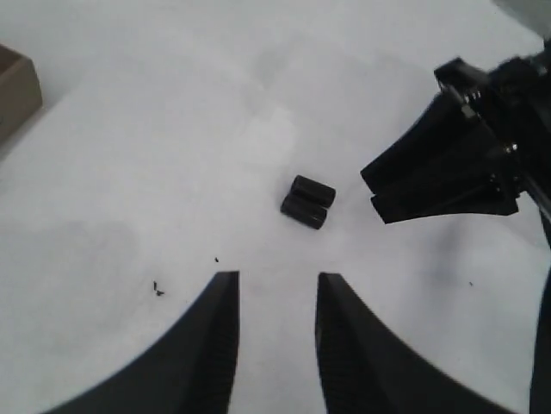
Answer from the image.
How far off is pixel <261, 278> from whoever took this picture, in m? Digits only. 0.318
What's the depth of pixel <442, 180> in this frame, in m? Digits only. 0.232
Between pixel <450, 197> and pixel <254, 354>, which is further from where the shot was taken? pixel <254, 354>
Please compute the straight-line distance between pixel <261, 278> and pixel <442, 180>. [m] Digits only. 0.151
